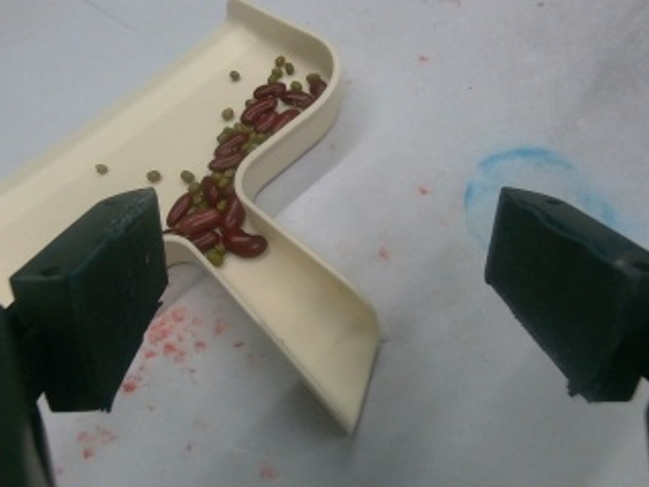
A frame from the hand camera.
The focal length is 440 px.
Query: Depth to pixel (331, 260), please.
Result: Estimated at 15.0 cm.
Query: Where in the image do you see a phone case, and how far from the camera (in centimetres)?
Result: I can't see the phone case here.
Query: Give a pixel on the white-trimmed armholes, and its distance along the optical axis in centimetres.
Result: I can't see the white-trimmed armholes here.
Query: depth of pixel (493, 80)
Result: It's 18.1 cm away.
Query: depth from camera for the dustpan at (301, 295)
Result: It's about 14.5 cm away.
